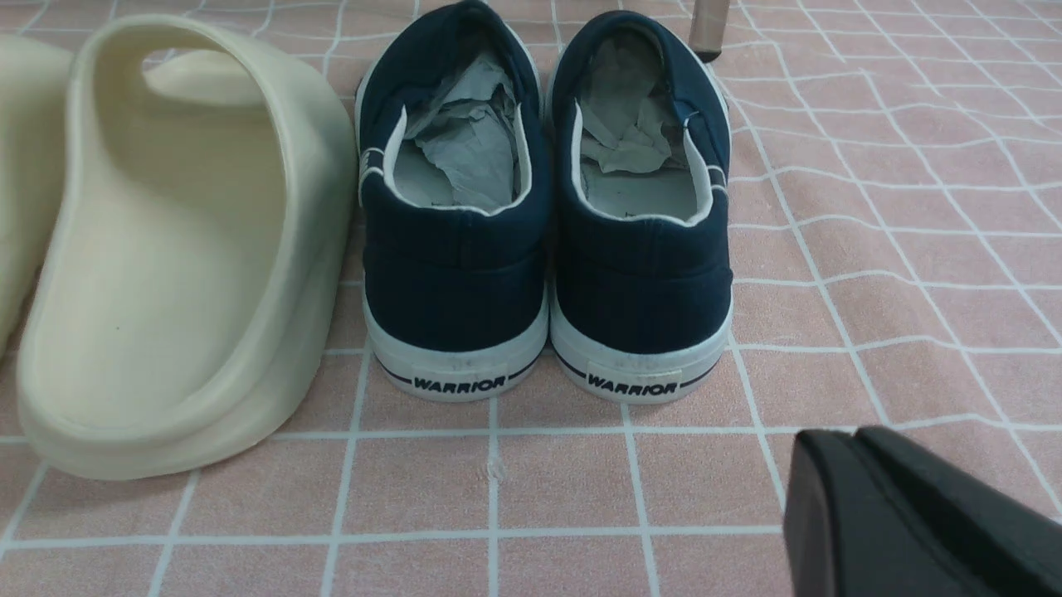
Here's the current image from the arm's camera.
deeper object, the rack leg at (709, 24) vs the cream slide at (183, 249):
The rack leg.
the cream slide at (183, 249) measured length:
0.166m.
